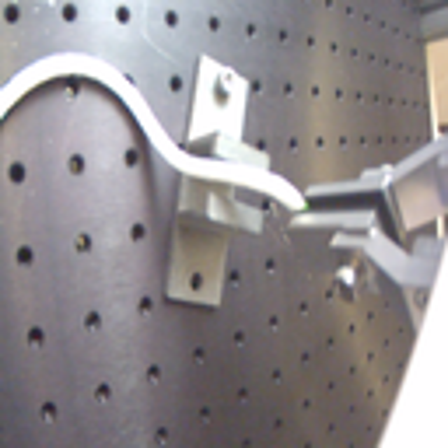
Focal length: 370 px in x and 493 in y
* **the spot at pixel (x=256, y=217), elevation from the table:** 3 cm
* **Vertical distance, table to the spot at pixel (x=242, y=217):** 3 cm
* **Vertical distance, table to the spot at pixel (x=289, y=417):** 0 cm
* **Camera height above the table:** 15 cm
